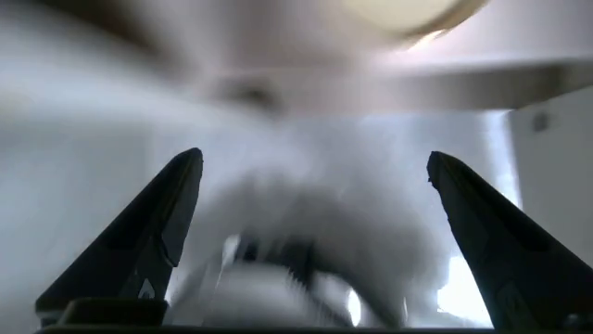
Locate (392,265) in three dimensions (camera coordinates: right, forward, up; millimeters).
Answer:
(217, 680, -225)

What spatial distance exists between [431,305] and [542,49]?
1.926 feet

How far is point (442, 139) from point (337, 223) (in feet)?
0.961

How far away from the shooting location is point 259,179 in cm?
76.5

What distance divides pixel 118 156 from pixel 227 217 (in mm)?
303

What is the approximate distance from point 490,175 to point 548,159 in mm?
211

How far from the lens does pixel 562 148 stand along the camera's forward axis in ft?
1.234

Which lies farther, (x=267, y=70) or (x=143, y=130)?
(x=143, y=130)

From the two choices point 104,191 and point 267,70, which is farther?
point 104,191

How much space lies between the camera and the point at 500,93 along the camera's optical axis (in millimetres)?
503

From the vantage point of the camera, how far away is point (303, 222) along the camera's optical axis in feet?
2.422

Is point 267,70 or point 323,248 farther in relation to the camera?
point 323,248

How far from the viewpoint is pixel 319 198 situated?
0.722 meters

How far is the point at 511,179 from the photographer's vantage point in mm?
600

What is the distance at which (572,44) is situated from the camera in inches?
9.69

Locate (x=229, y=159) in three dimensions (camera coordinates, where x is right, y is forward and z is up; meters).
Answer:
(-0.173, 0.785, 0.017)

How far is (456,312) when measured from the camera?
653 mm

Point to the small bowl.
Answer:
(407, 11)
